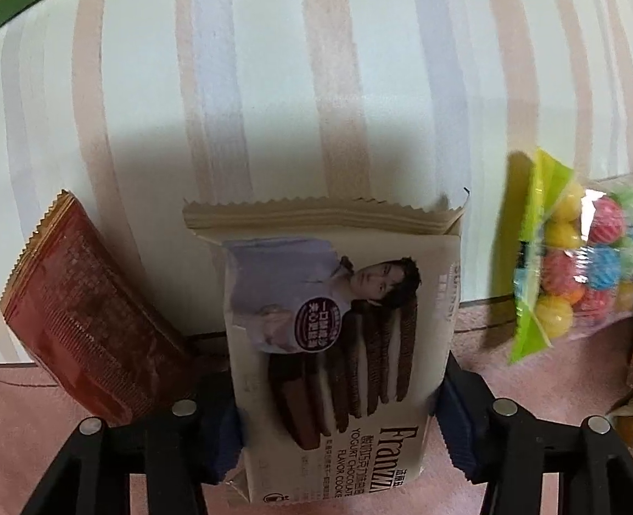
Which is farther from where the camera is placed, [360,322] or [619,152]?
[619,152]

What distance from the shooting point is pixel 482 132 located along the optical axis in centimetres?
10.8

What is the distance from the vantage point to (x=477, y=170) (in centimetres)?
11.3

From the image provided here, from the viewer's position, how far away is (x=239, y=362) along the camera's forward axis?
0.271ft

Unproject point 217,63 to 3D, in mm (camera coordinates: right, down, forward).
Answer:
(-34, -64, 97)

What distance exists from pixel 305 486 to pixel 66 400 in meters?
0.14

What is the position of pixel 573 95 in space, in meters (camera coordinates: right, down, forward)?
(0.114, -0.073, 0.107)

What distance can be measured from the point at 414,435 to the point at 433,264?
60 millimetres

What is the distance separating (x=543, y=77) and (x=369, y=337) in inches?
5.04

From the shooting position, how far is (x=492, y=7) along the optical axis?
98 mm

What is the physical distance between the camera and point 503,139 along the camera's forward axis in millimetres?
110

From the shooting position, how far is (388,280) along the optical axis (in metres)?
0.08

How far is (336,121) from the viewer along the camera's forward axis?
0.340ft

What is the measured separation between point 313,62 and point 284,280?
0.237 ft

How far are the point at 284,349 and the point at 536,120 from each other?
12.7 cm

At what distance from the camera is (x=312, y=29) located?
0.10m

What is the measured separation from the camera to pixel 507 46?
0.10m

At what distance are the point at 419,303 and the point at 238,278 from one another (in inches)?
1.81

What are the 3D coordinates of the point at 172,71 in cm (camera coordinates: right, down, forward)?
(-5.1, -6.3, 9.6)
